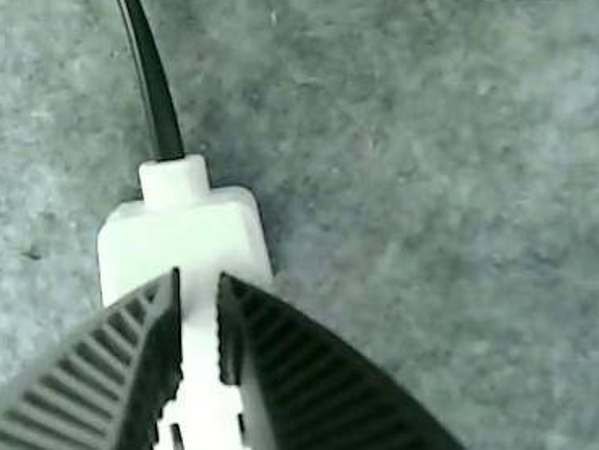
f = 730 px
- From this vantage point, how far off is the grey mat at x=523, y=274? I need it in millimetres. Number only.
= 130
- Depth reading at the white plug at x=188, y=232? I need it in millimetres. Number only.
= 122
- Estimate the distance that separates the spot at x=109, y=21 and the grey mat at x=523, y=274. I need it in millimetres. Number only.
= 82
- What's the range from the camera to the spot at x=507, y=80? I need it in millimetres. Number only.
= 121
- Estimate how far from the lens the spot at x=509, y=36 is. I need it in millimetres. Number only.
= 119
- Judge whether the spot at x=109, y=21 lies more than 50 millimetres away from the camera. Return a boolean.
= true
- The spot at x=211, y=233 is how far from the camera? I need it in millimetres. Number only.
= 122
